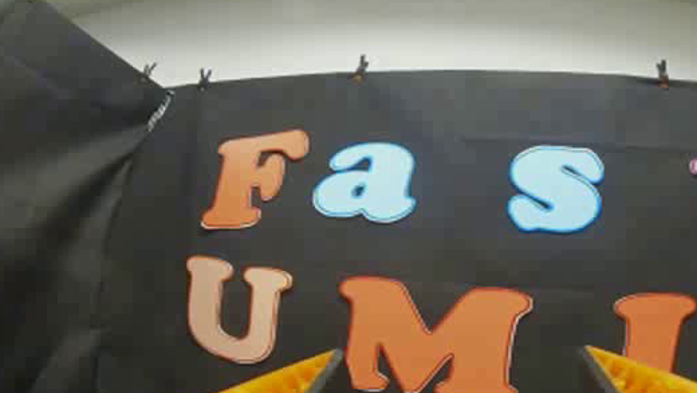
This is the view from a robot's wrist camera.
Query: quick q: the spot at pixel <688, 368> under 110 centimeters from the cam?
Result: Yes
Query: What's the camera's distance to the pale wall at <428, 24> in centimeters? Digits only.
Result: 191.0
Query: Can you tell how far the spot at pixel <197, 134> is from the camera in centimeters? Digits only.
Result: 110.3
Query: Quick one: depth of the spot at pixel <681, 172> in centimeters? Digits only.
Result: 70.6
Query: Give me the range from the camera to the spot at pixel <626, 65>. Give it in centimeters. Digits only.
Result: 163.3
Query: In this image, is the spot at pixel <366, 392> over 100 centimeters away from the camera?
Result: No
